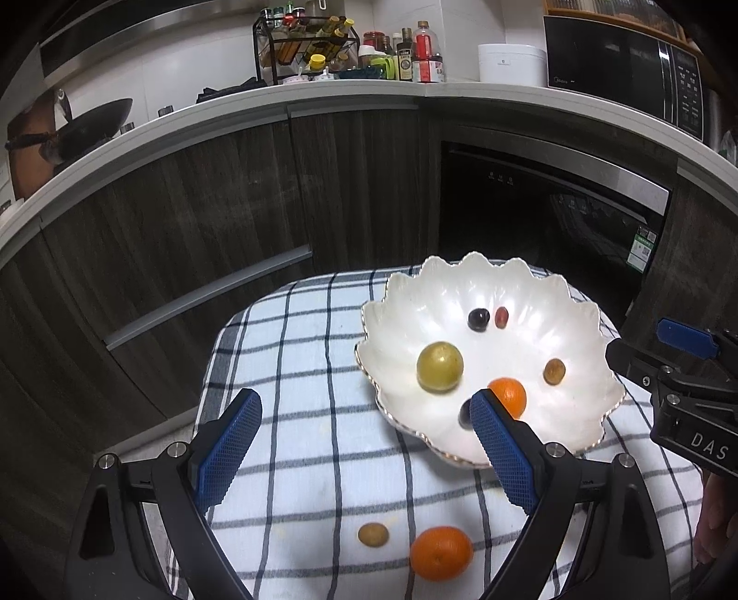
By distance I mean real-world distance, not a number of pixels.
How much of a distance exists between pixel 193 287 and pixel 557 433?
69.8 centimetres

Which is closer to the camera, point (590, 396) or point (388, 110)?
point (590, 396)

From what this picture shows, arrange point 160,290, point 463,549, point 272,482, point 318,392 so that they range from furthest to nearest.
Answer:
point 160,290 > point 318,392 > point 272,482 > point 463,549

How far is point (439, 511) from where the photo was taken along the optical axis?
0.625 ft

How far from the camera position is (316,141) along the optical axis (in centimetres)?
53.8

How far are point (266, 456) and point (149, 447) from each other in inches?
33.56

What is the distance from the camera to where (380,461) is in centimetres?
23.2

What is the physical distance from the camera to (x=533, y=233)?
56.1cm

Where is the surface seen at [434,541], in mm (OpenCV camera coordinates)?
(48, 159, 147)

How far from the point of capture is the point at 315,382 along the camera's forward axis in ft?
1.00

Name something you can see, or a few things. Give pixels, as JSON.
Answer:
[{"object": "spice rack", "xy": [304, 46]}]

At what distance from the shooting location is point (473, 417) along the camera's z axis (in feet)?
0.35

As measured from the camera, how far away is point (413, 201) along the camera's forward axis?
784mm

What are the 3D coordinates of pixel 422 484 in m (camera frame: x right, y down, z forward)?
(0.049, 0.149, 0.212)

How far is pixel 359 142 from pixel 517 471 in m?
0.70

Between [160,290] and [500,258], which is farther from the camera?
[500,258]

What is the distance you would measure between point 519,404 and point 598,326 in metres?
0.15

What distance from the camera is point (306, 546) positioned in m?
0.17
